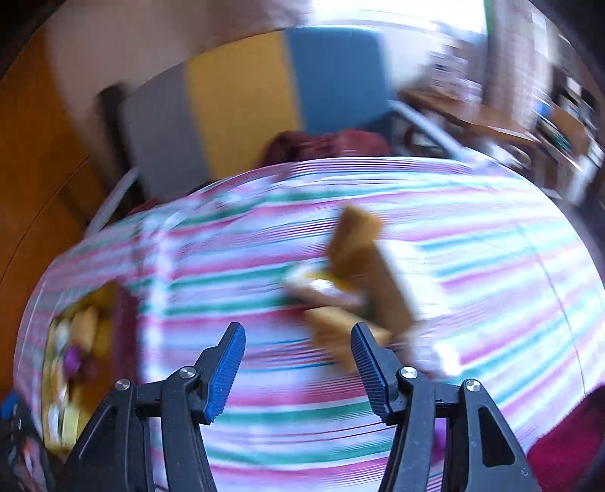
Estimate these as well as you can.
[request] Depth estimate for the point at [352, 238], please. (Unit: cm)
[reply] ~23.8 centimeters
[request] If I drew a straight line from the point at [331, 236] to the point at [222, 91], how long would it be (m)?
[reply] ~0.772 meters
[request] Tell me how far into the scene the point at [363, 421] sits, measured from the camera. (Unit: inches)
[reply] ~7.0 inches
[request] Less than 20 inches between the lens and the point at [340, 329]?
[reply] yes
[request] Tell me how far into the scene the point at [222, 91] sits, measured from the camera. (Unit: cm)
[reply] ~64.1 centimeters
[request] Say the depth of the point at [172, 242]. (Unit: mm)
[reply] ~374 millimeters
